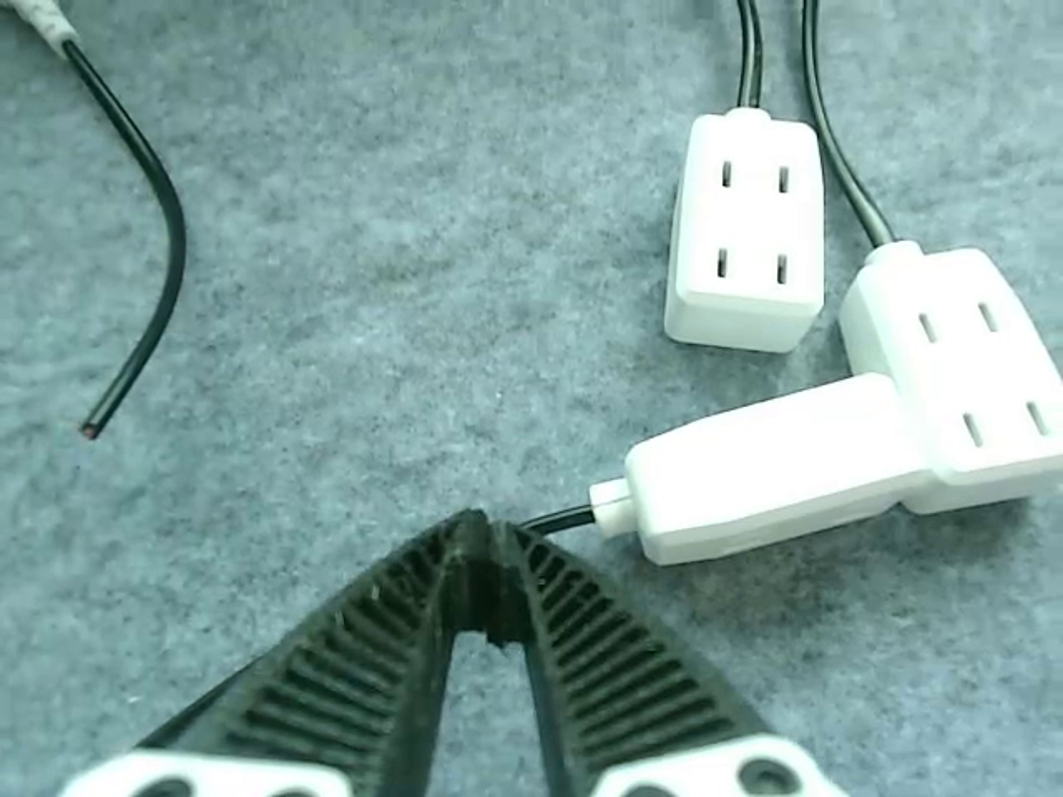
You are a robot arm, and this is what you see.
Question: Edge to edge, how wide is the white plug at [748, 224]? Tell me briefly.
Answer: 3.0 centimeters wide.

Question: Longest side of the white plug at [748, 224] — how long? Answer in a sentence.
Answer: It's about 5.4 centimeters long.

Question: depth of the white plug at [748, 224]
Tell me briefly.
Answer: 15.4 centimeters or so.

